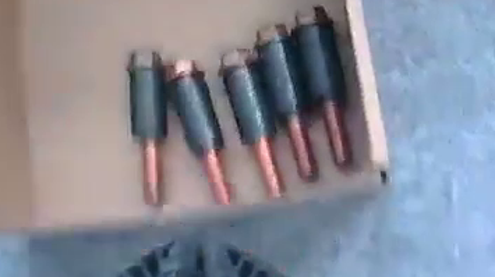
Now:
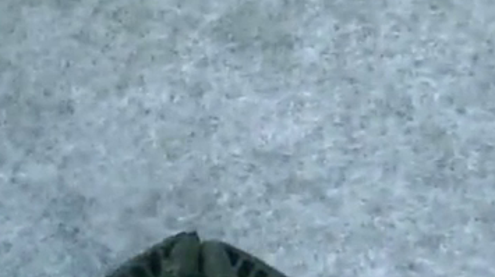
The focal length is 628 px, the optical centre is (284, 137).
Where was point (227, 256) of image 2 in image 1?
on the gripper
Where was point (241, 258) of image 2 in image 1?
on the gripper
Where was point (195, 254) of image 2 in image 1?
on the gripper
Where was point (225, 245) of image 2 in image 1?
on the gripper
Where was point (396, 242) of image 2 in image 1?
out of view
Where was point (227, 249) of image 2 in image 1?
on the gripper
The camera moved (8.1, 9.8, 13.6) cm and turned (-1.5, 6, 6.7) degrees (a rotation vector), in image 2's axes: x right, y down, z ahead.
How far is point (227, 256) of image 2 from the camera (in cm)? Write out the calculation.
In image 1: it moves with the camera, so can't triangulate
Depth by eye ≈ 11.6 cm
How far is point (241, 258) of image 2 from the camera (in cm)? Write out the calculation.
In image 1: it moves with the camera, so can't triangulate
Depth by eye ≈ 11.5 cm
